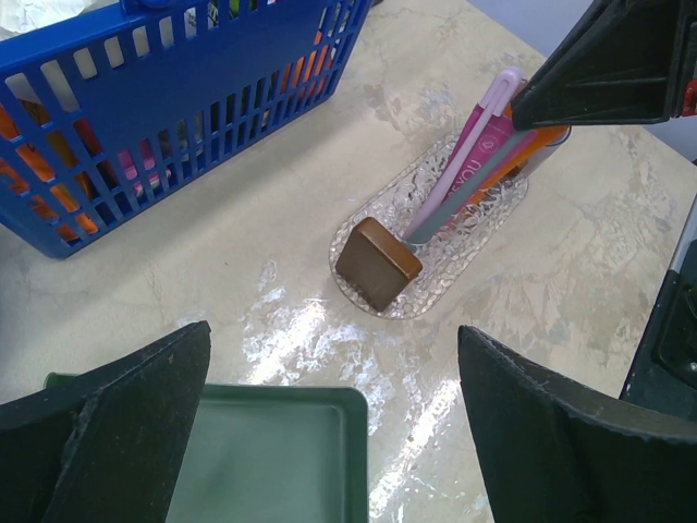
Out of the point at (597, 469) and the point at (235, 201), closest to the camera is the point at (597, 469).
The distance from the camera to the point at (161, 243) is 36.5 centimeters.
Comparing the point at (340, 331) and the point at (642, 248), the more distant object is the point at (642, 248).
